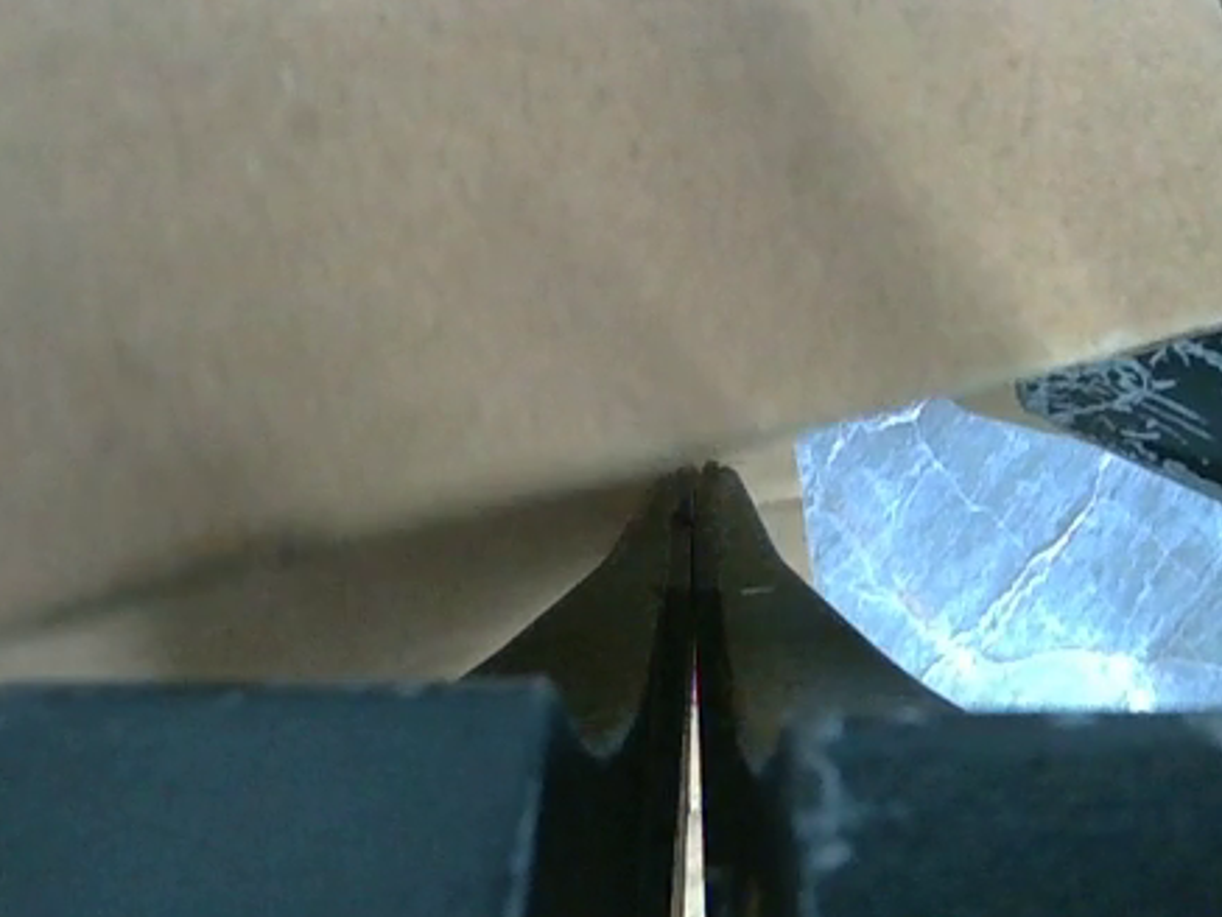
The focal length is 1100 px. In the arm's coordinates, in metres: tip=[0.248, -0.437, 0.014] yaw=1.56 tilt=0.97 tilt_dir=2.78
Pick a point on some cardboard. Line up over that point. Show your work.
Cardboard: at (233, 250)
Where the gripper would land: (672, 497)
Gap right in the picture ≈ -0.061 m
Gap up in the picture ≈ 0.025 m
Picture right, in the arm's axes = (cos(yaw), sin(yaw)) = (cos(1.56), sin(1.56)) = (0.011, 1.000)
Picture up, in the arm's axes = (-sin(yaw), cos(yaw)) = (-1.000, 0.011)
Move = gap right × picture right + gap up × picture up = -0.061 × (0.011, 1.000) + 0.025 × (-1.000, 0.011) = (-0.026, -0.061) m
Target = tip + move = (0.248, -0.437) + (-0.026, -0.061) = (0.222, -0.498) m
Length of the move = √((-0.026)² + (-0.061)²) = 0.066 m
Lined up before moving (within 0.02 m)? 0.066 ≥ 0.02, so no
